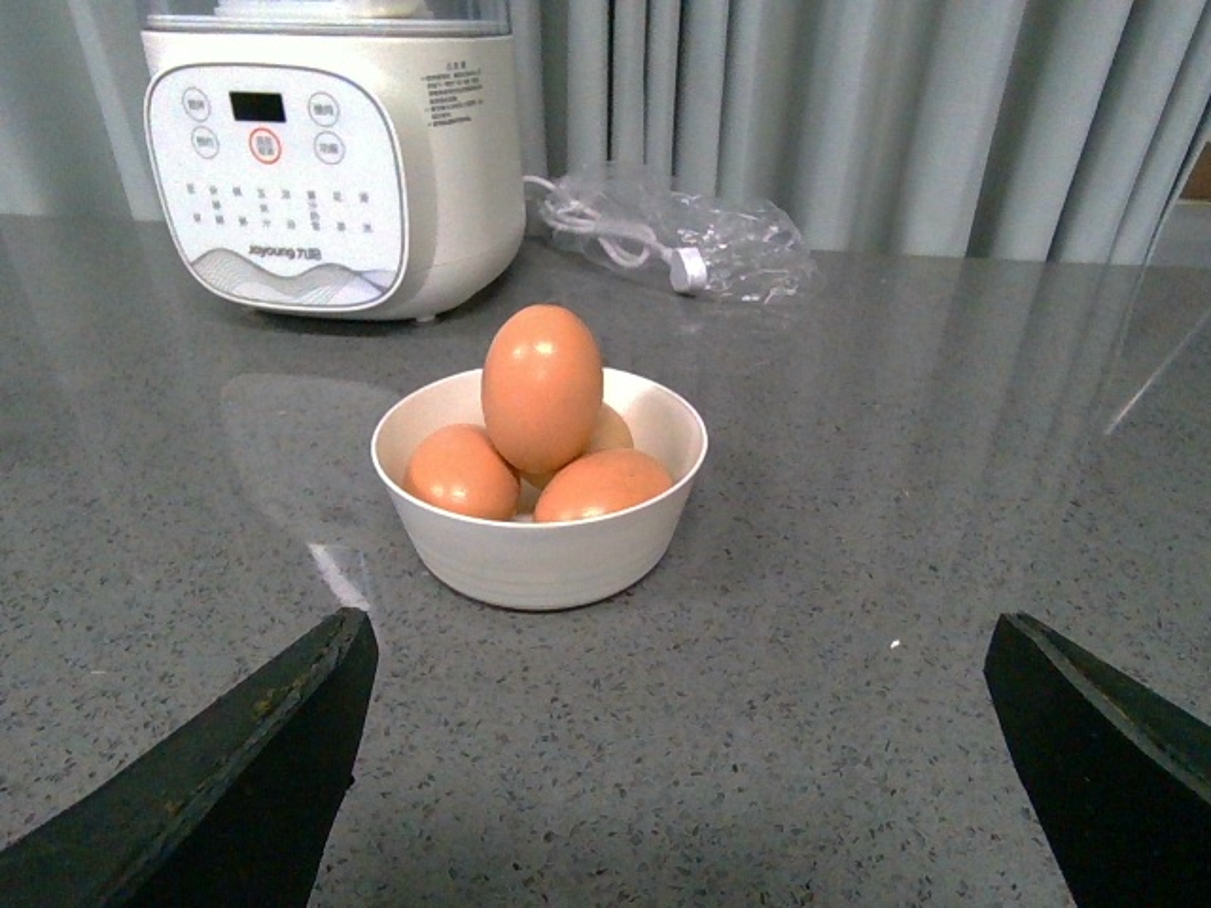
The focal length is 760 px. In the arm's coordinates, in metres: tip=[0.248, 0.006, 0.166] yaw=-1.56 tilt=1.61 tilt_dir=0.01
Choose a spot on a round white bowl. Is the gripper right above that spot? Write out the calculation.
Round white bowl: at (515, 566)
Where the gripper would land: below the picture
Error right in the picture ~ -0.039 m
Error up in the picture ~ 0.116 m
Picture right, in the arm's axes = (cos(yaw), sin(yaw)) = (cos(-1.56), sin(-1.56)) = (0.011, -1.000)
Picture up, in the arm's axes = (-sin(yaw), cos(yaw)) = (1.000, 0.011)
Move = error right * picture right + error up * picture up = -0.039 * (0.011, -1.000) + 0.116 * (1.000, 0.011) = (0.116, 0.040) m
Goal = tip + move = (0.248, 0.006) + (0.116, 0.040) = (0.364, 0.046) m
Length of the move = sqrt(0.116**2 + 0.040**2) = 0.123 m
Lined up (within 0.02 m)? 0.123 >= 0.02, so no
